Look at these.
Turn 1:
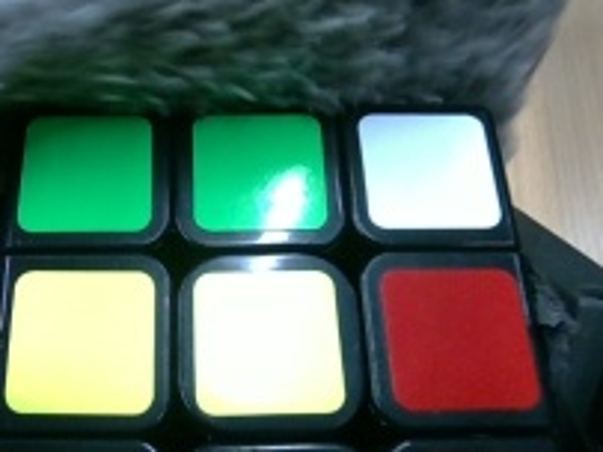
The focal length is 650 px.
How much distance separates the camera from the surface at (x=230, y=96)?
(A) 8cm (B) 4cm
(A)
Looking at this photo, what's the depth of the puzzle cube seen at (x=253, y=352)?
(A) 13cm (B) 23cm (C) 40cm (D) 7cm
(D)
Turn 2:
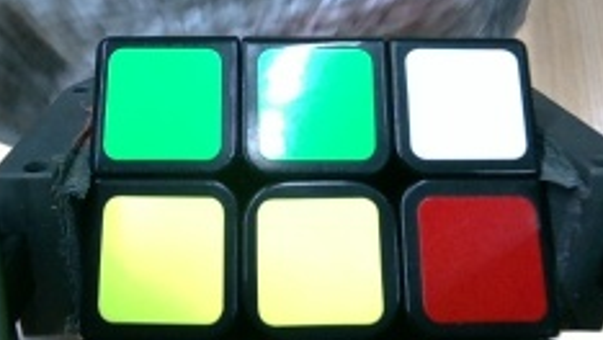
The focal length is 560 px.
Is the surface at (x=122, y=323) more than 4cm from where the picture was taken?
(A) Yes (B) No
(A)
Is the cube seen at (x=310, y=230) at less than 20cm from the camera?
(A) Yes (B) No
(A)
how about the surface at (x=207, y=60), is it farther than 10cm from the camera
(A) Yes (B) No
(B)
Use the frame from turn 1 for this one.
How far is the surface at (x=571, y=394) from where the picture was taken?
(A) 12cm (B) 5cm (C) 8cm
(C)
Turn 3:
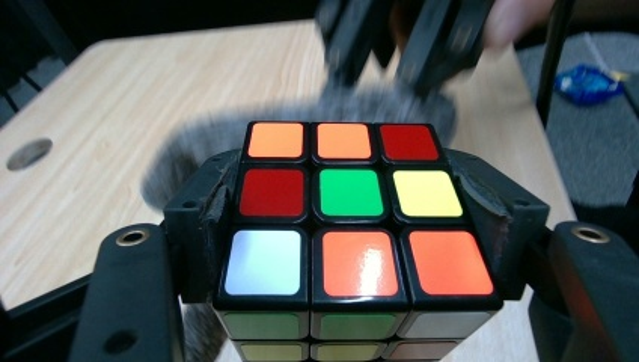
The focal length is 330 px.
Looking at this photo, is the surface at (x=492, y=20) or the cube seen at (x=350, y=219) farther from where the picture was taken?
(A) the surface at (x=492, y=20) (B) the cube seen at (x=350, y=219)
(A)
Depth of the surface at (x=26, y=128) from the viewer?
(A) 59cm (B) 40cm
(B)
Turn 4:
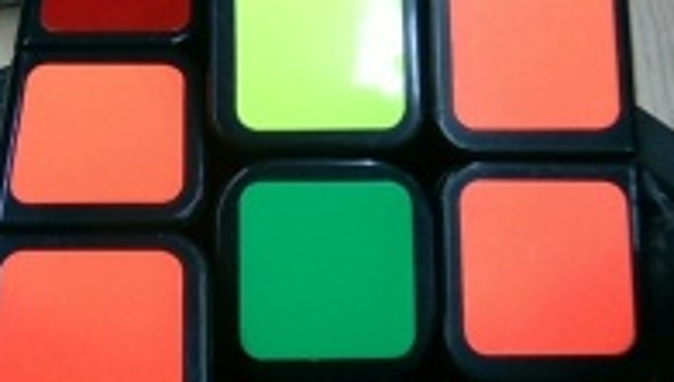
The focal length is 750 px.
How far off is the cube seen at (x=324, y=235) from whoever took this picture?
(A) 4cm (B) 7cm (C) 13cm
(B)
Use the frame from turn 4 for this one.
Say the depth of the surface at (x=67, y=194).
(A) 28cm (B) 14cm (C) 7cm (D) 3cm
(C)
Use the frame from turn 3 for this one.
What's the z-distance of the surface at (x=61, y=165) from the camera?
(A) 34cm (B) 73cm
(A)
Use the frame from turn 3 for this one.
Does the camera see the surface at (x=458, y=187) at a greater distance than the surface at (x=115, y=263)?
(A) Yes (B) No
(A)
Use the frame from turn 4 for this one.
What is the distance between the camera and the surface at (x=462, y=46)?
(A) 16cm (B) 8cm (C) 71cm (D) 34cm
(B)
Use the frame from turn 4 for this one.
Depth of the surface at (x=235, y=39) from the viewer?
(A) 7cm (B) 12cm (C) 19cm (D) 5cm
(A)
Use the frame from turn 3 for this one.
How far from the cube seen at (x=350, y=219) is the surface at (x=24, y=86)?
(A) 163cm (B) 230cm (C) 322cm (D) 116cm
(B)
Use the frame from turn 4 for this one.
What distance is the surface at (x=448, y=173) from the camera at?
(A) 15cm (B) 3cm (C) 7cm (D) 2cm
(C)
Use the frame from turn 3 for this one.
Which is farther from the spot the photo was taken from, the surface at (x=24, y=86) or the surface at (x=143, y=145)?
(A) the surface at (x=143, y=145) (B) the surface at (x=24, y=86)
(B)
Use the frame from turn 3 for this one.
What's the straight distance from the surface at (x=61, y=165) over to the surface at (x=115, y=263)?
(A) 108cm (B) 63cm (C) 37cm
(C)
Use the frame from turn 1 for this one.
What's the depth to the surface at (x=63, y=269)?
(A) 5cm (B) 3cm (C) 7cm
(C)
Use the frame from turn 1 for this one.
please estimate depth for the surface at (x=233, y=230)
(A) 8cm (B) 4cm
(A)
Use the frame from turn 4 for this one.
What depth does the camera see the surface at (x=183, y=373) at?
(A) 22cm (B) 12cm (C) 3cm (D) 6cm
(D)
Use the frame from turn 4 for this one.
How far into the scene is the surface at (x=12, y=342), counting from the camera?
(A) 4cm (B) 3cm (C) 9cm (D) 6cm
(D)
